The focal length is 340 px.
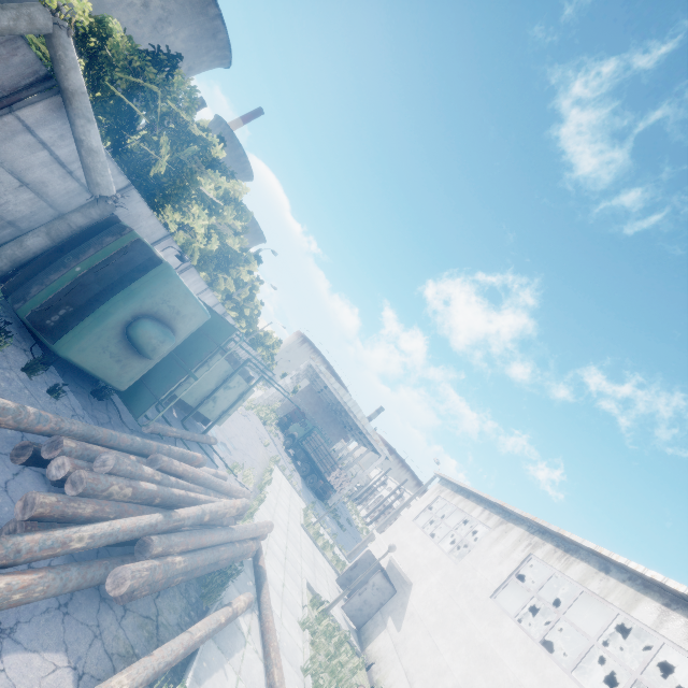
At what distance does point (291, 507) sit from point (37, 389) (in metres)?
16.0

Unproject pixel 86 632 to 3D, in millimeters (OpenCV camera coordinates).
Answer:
(-3184, 3569, 4254)

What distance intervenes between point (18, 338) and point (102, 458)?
13.4 ft

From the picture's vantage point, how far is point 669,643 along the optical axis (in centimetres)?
751

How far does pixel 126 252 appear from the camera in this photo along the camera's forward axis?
774 cm

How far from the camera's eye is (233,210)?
16.7 meters

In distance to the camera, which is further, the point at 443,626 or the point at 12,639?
the point at 443,626

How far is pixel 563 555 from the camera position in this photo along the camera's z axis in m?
11.0

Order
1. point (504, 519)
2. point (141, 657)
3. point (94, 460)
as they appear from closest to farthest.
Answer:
point (141, 657), point (94, 460), point (504, 519)

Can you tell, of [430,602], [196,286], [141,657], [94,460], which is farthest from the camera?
[196,286]

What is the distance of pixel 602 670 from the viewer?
1942 centimetres

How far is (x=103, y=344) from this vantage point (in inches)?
285

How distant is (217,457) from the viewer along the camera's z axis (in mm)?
13742

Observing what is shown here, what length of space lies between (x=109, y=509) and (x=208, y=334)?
518 cm

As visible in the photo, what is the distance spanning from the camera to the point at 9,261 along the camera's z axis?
7266mm

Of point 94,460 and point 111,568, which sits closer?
point 111,568

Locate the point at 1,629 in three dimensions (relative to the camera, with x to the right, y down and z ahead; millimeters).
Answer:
(-3482, 2902, 3498)

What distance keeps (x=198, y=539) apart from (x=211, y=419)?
7.91 metres

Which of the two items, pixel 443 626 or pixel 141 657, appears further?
pixel 443 626

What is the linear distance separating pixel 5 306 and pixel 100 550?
5847mm

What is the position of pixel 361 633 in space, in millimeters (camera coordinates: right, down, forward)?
(730, 11929, 14164)

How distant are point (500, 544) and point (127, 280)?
15.5 meters

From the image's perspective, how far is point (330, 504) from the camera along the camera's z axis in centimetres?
3553
